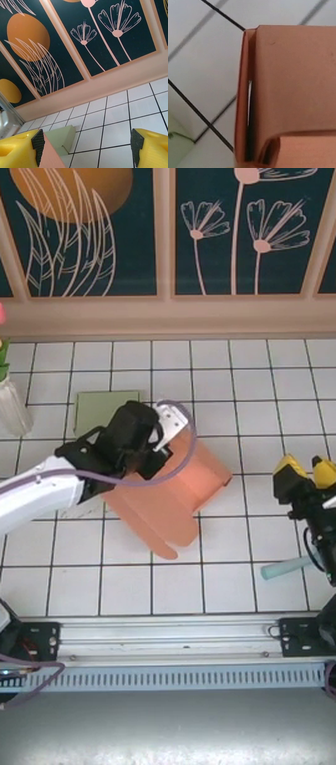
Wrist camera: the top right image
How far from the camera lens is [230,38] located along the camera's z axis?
30.7cm

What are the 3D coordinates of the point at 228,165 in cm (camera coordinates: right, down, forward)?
(-2.3, 7.7, 25.8)

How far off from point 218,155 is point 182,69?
0.108 metres

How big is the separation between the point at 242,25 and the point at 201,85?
0.081 m

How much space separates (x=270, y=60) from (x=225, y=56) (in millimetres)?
242

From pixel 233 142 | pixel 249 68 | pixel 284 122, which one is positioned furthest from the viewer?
pixel 233 142

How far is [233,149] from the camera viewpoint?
10.33 inches

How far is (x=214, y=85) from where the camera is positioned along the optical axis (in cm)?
29.3

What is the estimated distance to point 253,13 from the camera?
1.015ft

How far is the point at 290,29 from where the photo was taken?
0.071 meters

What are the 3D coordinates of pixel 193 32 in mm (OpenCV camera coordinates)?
(-69, -61, 325)

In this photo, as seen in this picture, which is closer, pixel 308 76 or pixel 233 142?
pixel 308 76

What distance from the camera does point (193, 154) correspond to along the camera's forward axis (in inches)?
10.75

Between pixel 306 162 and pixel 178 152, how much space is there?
18.1 cm

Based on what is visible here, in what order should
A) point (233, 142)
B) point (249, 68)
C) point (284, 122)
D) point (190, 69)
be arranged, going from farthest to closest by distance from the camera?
1. point (190, 69)
2. point (233, 142)
3. point (249, 68)
4. point (284, 122)

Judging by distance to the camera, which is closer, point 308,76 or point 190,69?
point 308,76

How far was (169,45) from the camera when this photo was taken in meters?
0.329

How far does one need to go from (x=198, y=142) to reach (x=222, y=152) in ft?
0.093

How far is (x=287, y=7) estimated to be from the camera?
0.981 feet

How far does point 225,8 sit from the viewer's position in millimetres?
323

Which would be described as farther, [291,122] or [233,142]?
[233,142]

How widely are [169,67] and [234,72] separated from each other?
0.272 ft

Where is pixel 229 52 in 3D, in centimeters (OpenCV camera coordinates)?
(-2.5, -3.5, 30.1)
